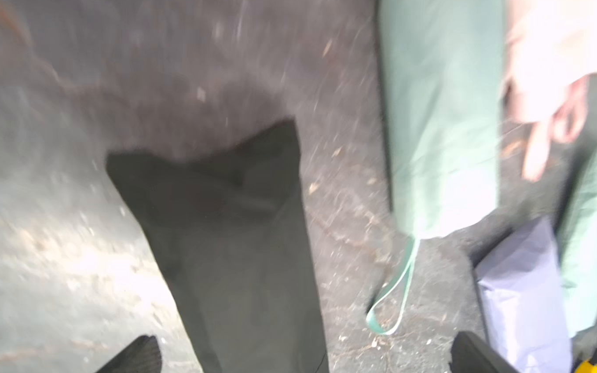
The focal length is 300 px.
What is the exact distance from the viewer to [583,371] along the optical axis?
0.409 m

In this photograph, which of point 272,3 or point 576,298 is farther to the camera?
point 576,298

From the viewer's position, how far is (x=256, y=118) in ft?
0.498

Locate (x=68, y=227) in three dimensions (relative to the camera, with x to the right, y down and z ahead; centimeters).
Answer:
(-10.0, 1.7, 13.0)

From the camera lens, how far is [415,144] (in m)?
0.162

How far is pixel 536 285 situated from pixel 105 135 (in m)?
0.311

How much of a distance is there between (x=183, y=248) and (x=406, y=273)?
0.569 ft

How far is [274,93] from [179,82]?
0.045 meters

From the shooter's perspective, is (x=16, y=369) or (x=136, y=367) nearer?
(x=136, y=367)

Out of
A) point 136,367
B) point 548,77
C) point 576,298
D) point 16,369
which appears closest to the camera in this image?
point 136,367

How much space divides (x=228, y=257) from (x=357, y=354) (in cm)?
15.9

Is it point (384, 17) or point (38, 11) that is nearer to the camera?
point (38, 11)

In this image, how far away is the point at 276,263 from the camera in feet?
0.438

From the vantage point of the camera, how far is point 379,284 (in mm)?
216

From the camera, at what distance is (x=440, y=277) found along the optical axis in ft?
0.801

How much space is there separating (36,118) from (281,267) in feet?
0.374

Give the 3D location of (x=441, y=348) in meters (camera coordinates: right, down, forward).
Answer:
(0.131, 0.140, 0.269)

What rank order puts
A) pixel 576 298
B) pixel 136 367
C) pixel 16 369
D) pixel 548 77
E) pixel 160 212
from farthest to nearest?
1. pixel 576 298
2. pixel 548 77
3. pixel 16 369
4. pixel 160 212
5. pixel 136 367

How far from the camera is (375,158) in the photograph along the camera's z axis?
0.189 meters

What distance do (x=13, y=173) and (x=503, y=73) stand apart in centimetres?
23.1

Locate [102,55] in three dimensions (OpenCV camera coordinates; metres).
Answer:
(-0.079, -0.050, 0.121)

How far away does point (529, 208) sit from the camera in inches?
10.78

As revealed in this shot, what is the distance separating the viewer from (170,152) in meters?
0.140
